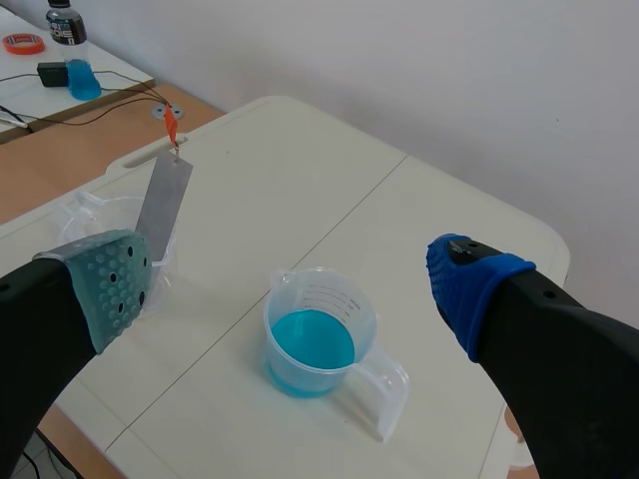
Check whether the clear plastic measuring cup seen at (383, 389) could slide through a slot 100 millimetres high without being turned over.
Yes
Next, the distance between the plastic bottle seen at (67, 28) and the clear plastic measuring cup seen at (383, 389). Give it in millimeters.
963 millimetres
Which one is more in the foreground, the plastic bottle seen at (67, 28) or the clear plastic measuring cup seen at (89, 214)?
The clear plastic measuring cup
